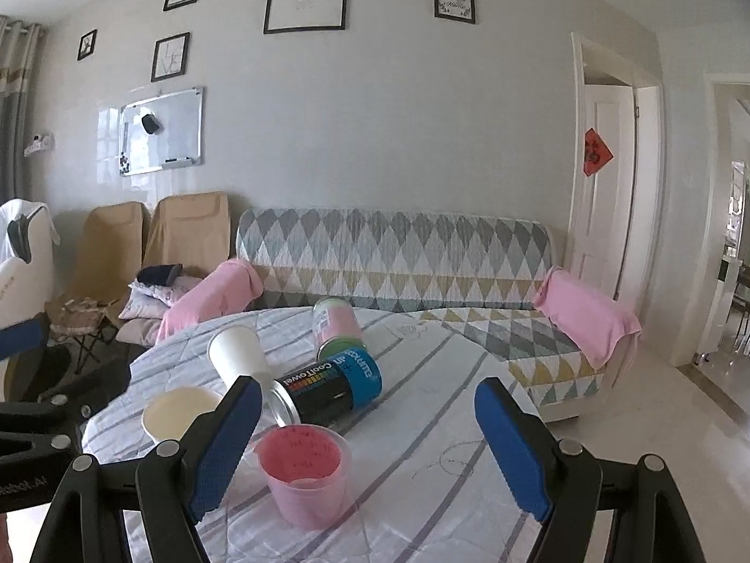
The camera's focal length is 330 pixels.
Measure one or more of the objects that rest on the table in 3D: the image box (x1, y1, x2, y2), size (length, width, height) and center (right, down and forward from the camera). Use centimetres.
- pink plastic cup: [254, 424, 351, 530]; [6.6, 6.2, 6.4]; [-5.0, 15.2, 21.3] cm

